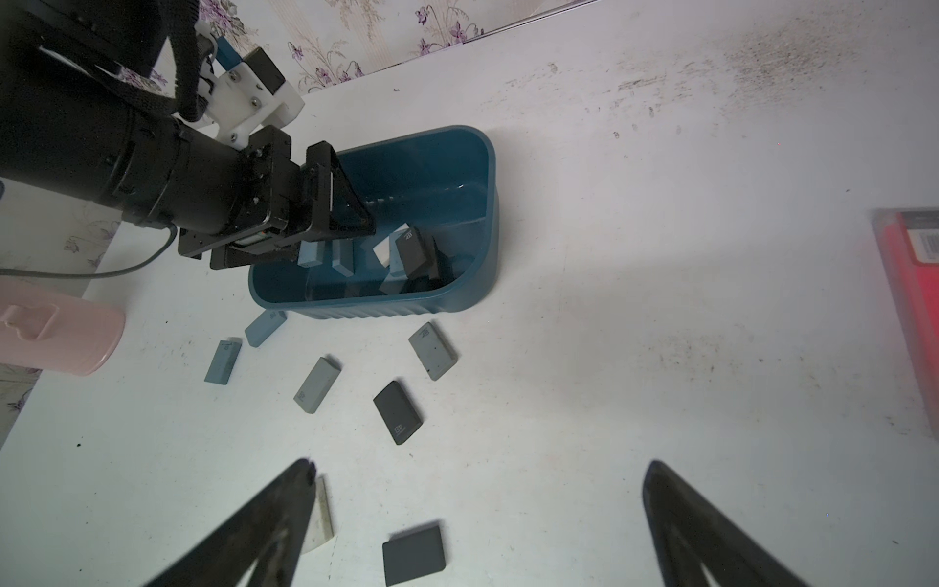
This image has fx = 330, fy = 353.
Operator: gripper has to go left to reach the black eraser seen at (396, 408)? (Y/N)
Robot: Y
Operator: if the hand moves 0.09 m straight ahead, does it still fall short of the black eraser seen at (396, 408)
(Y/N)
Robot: Y
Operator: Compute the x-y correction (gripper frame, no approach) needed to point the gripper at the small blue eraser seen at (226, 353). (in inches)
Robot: Left: 11.0 in, then down: 5.3 in
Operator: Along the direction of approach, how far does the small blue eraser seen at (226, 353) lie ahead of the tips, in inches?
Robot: 9.3 in
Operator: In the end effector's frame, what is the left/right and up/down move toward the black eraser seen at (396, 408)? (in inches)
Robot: Left: 2.7 in, then down: 4.9 in
